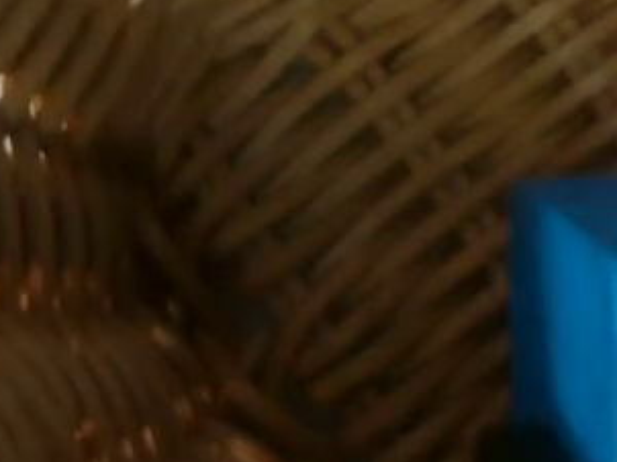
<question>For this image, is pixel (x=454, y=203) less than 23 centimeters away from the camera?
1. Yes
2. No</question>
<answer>1</answer>
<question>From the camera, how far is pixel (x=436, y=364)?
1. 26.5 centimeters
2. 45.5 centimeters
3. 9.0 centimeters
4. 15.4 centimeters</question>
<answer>4</answer>
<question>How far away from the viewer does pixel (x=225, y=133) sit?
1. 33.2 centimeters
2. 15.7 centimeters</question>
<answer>2</answer>
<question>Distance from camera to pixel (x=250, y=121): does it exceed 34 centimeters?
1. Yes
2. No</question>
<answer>2</answer>
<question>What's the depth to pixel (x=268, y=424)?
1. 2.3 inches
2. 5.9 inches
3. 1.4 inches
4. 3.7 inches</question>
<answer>2</answer>
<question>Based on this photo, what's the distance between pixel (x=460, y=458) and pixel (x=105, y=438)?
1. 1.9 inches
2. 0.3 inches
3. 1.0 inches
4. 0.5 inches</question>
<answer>1</answer>
